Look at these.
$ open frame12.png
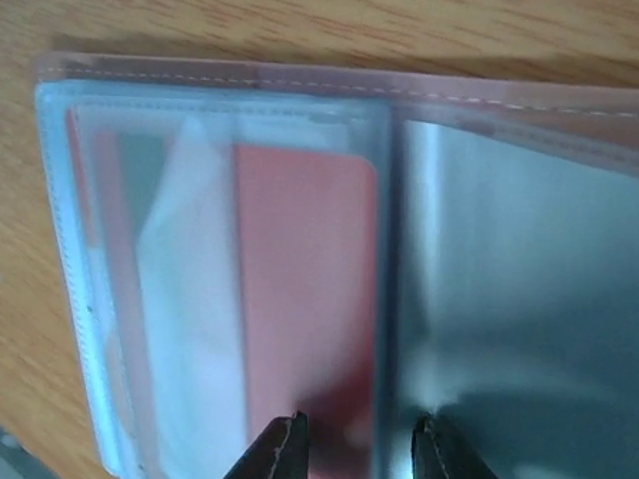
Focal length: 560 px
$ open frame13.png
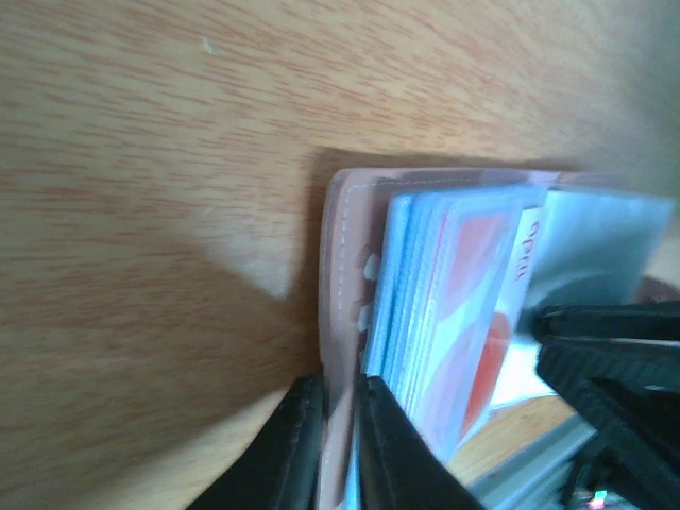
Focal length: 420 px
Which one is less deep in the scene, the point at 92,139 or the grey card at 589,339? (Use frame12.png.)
The grey card at 589,339
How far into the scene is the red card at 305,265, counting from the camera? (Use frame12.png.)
88 mm
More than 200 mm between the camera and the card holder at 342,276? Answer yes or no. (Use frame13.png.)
No
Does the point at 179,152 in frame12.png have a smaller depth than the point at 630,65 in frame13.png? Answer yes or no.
Yes
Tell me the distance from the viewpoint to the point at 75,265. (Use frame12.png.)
126 mm
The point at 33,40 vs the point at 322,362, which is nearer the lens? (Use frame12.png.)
The point at 322,362
